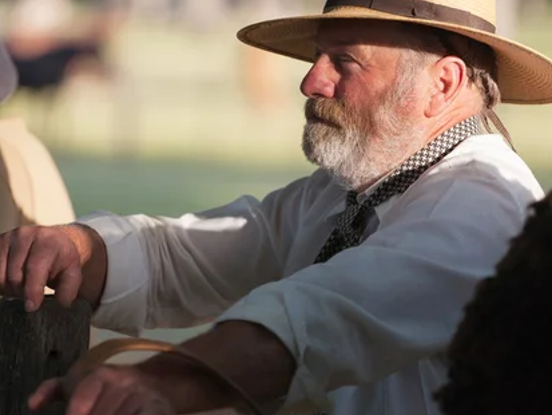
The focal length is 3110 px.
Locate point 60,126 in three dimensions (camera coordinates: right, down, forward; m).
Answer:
(-2.58, -0.97, 37.31)

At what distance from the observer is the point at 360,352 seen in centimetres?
424

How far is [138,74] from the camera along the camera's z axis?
1504 inches

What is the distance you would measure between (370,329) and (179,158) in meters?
32.0

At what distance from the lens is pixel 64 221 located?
746 centimetres

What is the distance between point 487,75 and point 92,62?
31829 mm

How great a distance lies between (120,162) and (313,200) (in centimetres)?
3033

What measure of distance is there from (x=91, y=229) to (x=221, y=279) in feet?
1.62

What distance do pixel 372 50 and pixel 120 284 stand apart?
60 cm

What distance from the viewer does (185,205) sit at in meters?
28.9

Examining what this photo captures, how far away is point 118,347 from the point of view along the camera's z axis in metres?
3.75

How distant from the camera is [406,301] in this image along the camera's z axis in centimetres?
437

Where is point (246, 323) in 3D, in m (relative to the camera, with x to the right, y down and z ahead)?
(-0.04, 0.15, 3.99)

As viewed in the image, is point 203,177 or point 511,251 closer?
point 511,251

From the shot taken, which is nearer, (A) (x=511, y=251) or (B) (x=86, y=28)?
(A) (x=511, y=251)

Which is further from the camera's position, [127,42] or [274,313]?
[127,42]

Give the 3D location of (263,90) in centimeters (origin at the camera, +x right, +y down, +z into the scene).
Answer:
(-14, -137, 3649)

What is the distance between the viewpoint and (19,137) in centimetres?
745

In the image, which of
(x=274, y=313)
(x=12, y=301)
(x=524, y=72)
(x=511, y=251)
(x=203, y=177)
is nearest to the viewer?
(x=511, y=251)

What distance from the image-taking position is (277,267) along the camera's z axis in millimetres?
5865

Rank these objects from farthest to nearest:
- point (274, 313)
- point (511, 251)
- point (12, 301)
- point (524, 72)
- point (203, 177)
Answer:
1. point (203, 177)
2. point (524, 72)
3. point (12, 301)
4. point (274, 313)
5. point (511, 251)

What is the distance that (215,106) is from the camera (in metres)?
37.5

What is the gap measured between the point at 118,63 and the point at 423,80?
32.5 m
